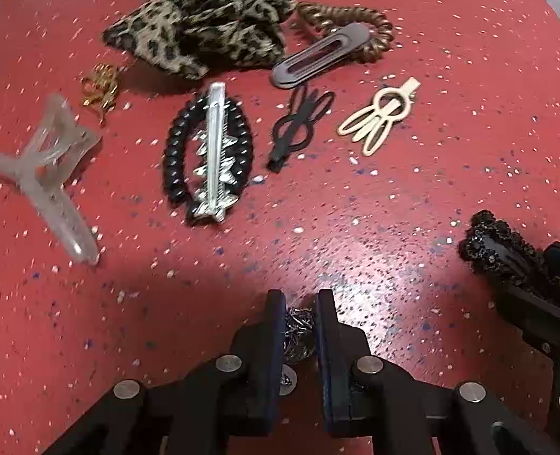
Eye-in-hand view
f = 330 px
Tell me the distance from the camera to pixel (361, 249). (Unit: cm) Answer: The distance from the camera to pixel (361, 249) is 13.7 cm.
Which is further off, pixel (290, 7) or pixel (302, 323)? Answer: Ranking pixel (290, 7) and pixel (302, 323) by depth, the farther comes out as pixel (290, 7).
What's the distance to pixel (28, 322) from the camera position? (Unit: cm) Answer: The picture puts pixel (28, 322) at a depth of 12.4 cm.
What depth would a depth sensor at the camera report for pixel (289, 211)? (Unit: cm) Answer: Measured from the camera, pixel (289, 211) is 14.1 cm away.
